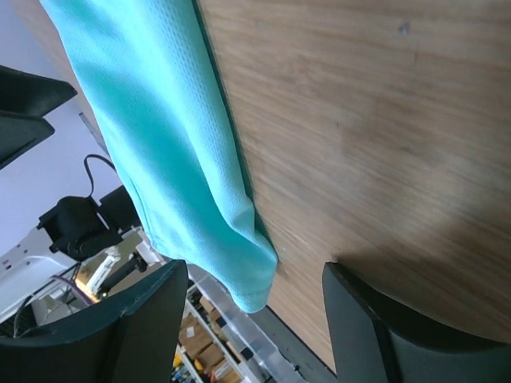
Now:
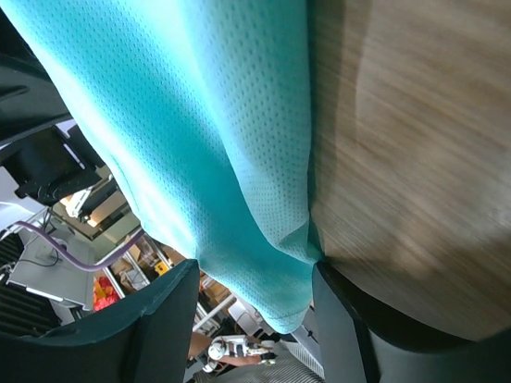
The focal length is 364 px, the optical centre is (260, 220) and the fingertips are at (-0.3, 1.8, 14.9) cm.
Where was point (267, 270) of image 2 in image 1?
[234, 255]
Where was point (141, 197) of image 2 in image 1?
[151, 216]
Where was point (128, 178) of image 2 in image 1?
[142, 198]
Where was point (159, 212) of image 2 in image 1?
[163, 224]
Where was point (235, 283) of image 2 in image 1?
[210, 262]
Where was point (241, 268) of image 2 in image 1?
[213, 250]
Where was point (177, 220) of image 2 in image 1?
[174, 224]
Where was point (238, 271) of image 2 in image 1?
[211, 253]
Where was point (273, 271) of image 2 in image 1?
[238, 256]
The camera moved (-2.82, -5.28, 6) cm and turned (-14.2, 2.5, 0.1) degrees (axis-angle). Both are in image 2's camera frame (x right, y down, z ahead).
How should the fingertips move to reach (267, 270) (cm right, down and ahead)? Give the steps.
In image 1: (234, 255)
Lens distortion: small
Corrected for the turn = (234, 255) rotated by (14.2, -2.5, -0.1) degrees = (218, 164)
Parallax in y = 164 - 270 = -106 px
Pixels from centre = 164 - 220 = -56 px
Depth = (focal length · move down - pixels from centre · move ahead) / parallax = (364 · (-5.28) - (-56) · 6) / (-106) = (-1921.92 - (-336)) / (-106) = -1585.92 / (-106) = 15.0 cm
Right of the camera = (x - centre x) · depth / focal length = (267 - 260) · 15.0 / 364 = 0.3 cm
Down from the camera = (y - centre y) · depth / focal length = (270 - 220) · 15.0 / 364 = 2.1 cm
Offset = (right, down, depth) - fingertips = (0.3, 2.1, 15.0) - (-0.3, 1.8, 14.9) = (0.6, 0.3, 0.1) cm
Would closing now pinch that exact spot? yes
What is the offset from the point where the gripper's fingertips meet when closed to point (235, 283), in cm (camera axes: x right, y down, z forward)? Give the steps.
In image 1: (210, 262)
Lens distortion: small
Corrected for the turn = (210, 262) rotated by (14.2, -2.5, -0.1) degrees = (193, 171)
Parallax in y = 171 - 283 = -112 px
Pixels from centre = 171 - 220 = -49 px
Depth = (focal length · move down - pixels from centre · move ahead) / parallax = (364 · (-5.28) - (-49) · 6) / (-112) = (-1921.92 - (-294)) / (-112) = -1627.92 / (-112) = 14.5 cm
Right of the camera = (x - centre x) · depth / focal length = (235 - 260) · 14.5 / 364 = -1.0 cm
Down from the camera = (y - centre y) · depth / focal length = (283 - 220) · 14.5 / 364 = 2.5 cm
Offset = (right, down, depth) - fingertips = (-1.0, 2.5, 14.5) - (-0.3, 1.8, 14.9) = (-0.7, 0.7, -0.4) cm
Would closing now pinch that exact spot? yes
